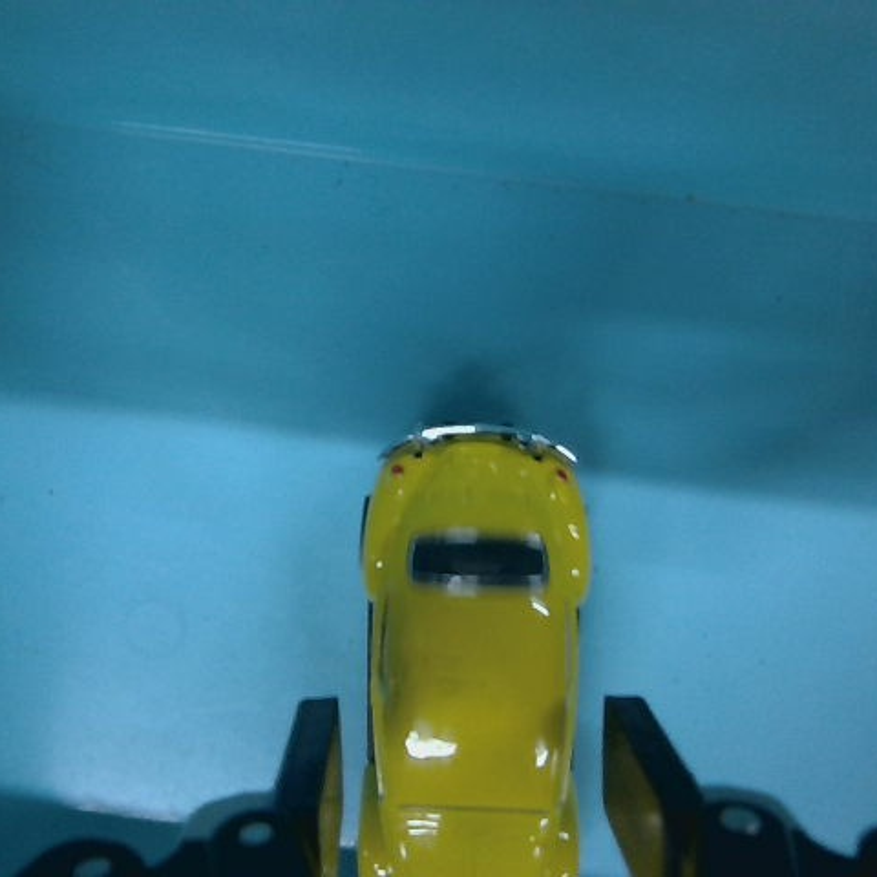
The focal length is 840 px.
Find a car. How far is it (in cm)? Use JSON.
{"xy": [474, 552], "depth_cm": 15.6}
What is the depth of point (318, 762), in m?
0.127
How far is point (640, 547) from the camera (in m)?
0.190
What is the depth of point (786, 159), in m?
0.160
